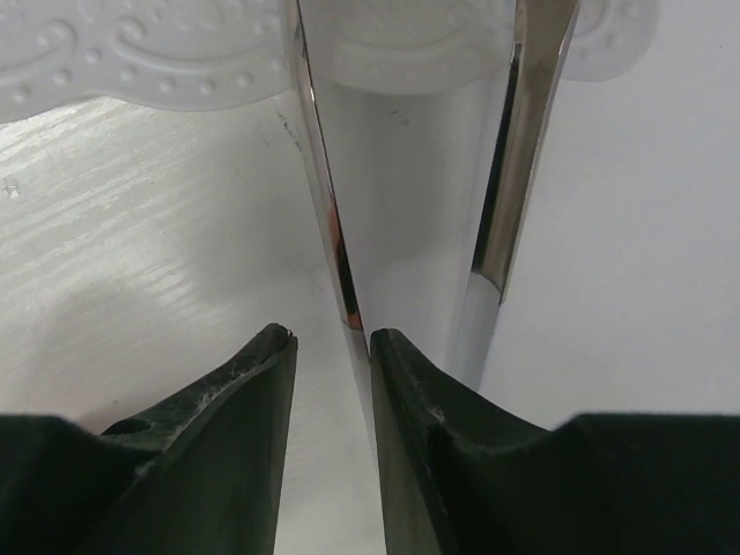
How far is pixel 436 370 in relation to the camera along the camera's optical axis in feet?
0.35

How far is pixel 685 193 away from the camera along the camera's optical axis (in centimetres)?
19.6

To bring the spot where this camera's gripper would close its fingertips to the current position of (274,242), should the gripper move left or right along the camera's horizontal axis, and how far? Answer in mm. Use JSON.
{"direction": "left", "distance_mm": 20}

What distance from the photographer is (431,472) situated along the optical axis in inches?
2.42

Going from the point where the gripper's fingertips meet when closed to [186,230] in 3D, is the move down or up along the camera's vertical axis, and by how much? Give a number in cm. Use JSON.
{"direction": "up", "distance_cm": 3.2}

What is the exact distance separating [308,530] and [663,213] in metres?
0.20

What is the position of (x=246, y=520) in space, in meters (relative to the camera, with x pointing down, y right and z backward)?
(0.039, -0.020, -0.078)

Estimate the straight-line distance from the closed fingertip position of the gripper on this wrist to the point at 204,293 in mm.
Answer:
48

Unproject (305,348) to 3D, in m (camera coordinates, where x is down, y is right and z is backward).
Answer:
(0.026, -0.024, -0.182)

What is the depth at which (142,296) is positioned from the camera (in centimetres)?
15.9

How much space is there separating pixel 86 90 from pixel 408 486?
0.377 ft

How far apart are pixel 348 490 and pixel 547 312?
113 mm

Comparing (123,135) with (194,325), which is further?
(194,325)

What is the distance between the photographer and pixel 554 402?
8.85 inches

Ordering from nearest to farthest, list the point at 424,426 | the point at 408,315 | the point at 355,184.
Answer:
the point at 424,426
the point at 355,184
the point at 408,315

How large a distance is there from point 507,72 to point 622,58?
3.9 cm

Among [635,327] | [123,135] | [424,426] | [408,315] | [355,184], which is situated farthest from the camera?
[635,327]

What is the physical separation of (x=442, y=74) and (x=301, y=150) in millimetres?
47

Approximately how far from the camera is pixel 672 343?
22.8 centimetres

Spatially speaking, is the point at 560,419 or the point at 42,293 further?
the point at 560,419

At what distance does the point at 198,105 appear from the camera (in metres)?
0.12

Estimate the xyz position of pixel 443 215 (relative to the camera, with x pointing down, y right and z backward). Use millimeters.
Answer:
(-21, 25, -174)

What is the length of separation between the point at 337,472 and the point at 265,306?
8.5 cm

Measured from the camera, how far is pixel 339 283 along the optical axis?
0.17m

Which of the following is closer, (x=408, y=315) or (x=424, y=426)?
(x=424, y=426)

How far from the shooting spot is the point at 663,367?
0.23 meters

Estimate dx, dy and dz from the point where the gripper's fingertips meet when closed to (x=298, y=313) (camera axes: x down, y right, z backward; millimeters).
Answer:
(-5, -14, -26)
